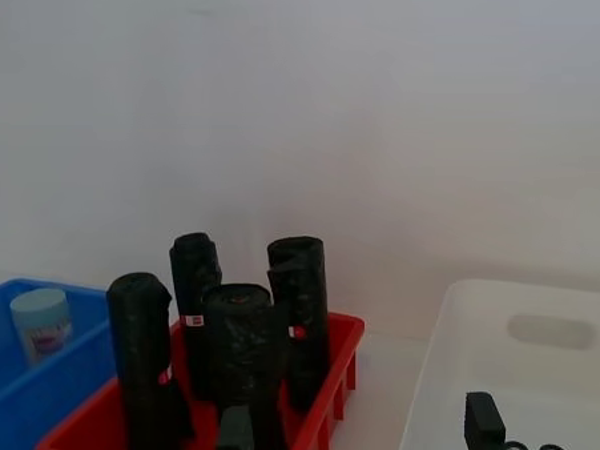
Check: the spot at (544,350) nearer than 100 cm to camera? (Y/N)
Y.
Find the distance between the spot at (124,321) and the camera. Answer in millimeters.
367 mm.
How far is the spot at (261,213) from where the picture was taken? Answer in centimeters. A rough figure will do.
62 cm.
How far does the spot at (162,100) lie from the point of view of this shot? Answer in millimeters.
619 mm.
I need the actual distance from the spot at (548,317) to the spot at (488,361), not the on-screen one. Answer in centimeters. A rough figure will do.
7 cm.
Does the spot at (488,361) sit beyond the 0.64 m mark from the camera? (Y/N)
N.
